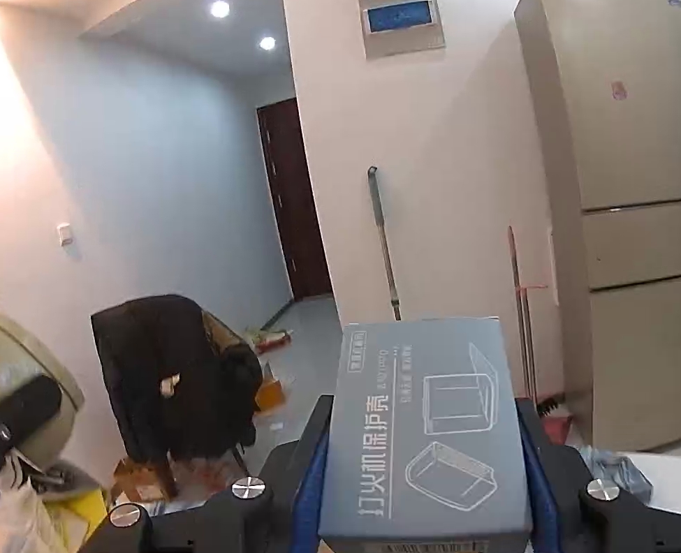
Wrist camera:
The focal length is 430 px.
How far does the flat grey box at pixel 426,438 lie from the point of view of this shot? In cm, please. around 9.1 cm
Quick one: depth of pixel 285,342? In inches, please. around 138.2 in
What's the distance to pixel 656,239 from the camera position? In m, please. around 1.041 m
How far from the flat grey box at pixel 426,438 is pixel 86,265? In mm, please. around 2310 mm
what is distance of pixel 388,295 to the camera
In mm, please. around 1776 mm
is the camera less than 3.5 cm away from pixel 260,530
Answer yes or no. no
